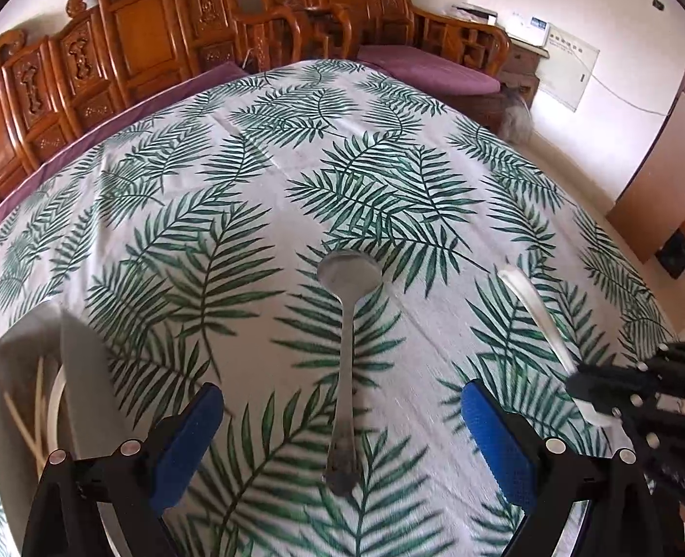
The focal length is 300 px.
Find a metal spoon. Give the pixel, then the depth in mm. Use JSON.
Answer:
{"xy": [345, 358], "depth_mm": 171}

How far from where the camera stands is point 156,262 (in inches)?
8.18

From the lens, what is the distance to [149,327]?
17.8 centimetres

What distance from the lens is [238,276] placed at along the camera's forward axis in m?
0.203

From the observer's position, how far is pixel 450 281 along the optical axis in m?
0.206

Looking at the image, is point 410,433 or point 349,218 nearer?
point 410,433

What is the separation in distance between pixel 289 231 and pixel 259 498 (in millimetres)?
185

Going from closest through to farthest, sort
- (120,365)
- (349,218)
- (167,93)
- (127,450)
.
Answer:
(127,450)
(120,365)
(349,218)
(167,93)

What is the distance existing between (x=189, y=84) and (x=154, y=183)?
78.0cm

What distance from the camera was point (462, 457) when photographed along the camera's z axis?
13.9cm

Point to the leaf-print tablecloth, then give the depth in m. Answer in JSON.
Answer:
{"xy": [255, 202], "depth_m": 0.245}

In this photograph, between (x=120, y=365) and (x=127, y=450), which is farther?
(x=120, y=365)

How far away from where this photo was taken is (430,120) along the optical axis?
0.352 m

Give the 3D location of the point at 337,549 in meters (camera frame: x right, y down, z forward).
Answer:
(-0.002, 0.142, 0.109)

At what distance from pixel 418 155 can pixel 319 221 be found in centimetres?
14.3

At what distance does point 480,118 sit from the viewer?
89.4 centimetres

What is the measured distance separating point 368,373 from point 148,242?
0.212 metres

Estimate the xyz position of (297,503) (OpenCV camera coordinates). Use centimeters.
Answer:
(-2.4, 11.8, 12.5)

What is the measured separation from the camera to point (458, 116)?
0.370 metres
